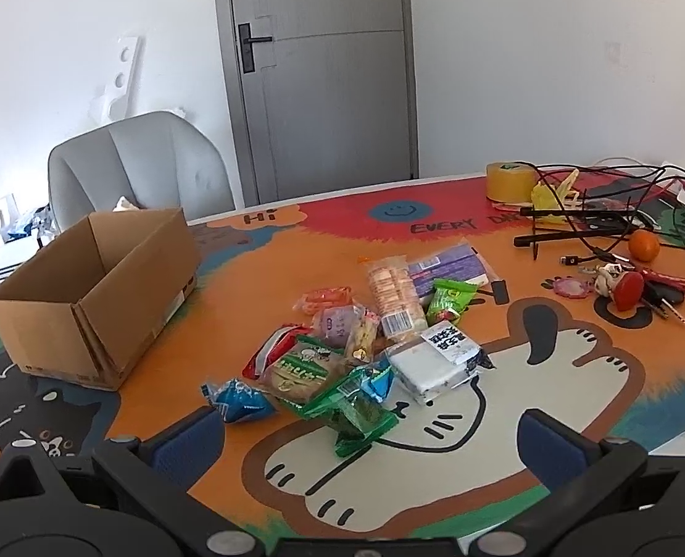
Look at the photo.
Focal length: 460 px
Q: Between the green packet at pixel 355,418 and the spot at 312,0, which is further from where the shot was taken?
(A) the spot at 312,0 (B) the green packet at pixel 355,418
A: (A) the spot at 312,0
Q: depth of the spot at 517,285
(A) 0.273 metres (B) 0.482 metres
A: (B) 0.482 metres
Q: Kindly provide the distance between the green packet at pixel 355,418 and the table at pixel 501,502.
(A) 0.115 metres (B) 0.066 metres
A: (A) 0.115 metres
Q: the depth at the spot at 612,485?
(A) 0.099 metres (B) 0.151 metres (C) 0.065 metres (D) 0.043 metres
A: (C) 0.065 metres
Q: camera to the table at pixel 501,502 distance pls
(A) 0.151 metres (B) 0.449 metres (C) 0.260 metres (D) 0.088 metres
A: (C) 0.260 metres
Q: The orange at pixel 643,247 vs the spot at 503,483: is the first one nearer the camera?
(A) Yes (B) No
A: (B) No
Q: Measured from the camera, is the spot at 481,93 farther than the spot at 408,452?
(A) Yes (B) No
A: (A) Yes
